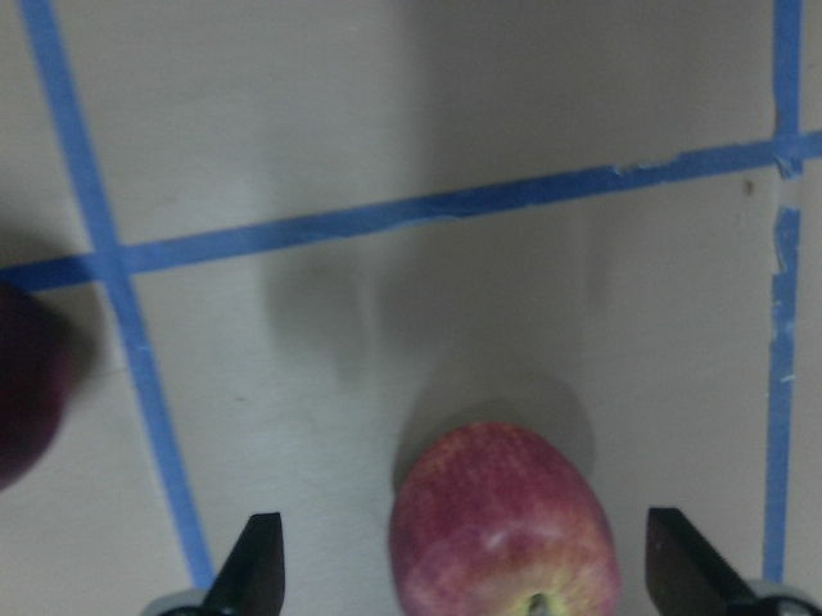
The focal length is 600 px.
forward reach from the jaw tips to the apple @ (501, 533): 1 centimeter
